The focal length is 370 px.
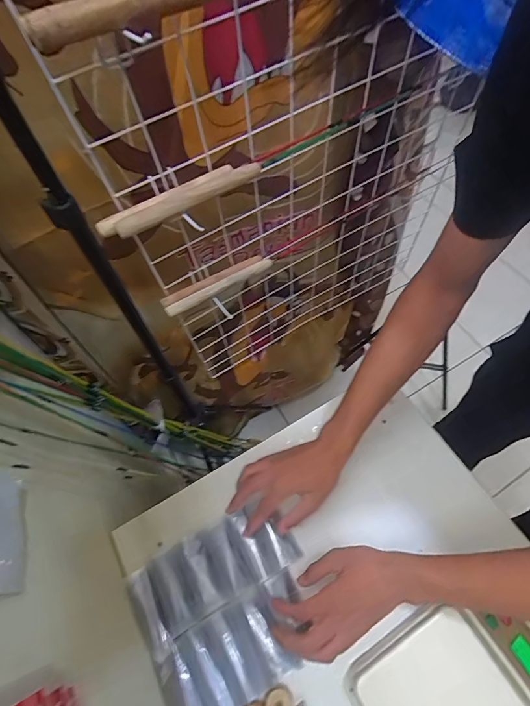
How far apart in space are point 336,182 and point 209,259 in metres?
0.25

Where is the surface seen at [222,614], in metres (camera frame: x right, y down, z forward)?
(-0.054, 0.332, 0.473)

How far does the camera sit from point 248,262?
0.60 meters

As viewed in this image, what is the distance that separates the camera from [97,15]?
0.25 m

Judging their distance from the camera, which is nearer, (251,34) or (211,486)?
(251,34)

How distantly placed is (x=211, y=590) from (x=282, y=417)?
2.719 ft

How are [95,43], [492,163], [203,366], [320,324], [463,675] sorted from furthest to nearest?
[320,324] > [203,366] > [463,675] > [492,163] > [95,43]

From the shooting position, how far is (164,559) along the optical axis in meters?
0.51

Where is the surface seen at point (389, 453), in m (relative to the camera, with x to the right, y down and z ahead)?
(0.185, 0.150, 0.555)

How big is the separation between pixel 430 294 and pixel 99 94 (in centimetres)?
42.8

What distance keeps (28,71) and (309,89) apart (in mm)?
348

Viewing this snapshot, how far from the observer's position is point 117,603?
50.8 cm

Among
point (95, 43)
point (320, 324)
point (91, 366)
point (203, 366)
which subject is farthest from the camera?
point (320, 324)

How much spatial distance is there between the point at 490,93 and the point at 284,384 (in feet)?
2.96

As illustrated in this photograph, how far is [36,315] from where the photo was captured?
1.873 ft

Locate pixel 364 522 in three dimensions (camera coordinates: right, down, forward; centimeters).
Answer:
(13.9, 23.7, 52.2)

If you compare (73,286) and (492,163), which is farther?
(73,286)

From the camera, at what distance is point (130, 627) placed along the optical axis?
1.628ft

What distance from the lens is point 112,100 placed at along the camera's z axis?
0.43 m

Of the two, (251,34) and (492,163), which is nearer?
(492,163)

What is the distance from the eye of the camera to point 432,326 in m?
0.44

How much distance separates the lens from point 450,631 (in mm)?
438

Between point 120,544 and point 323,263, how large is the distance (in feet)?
2.02
